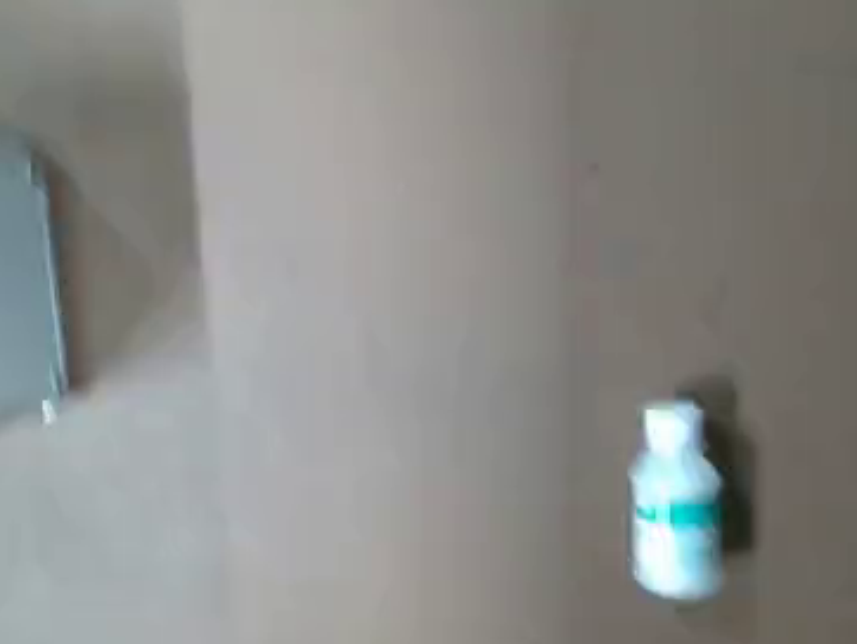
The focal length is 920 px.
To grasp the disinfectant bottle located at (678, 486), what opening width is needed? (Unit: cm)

4.5

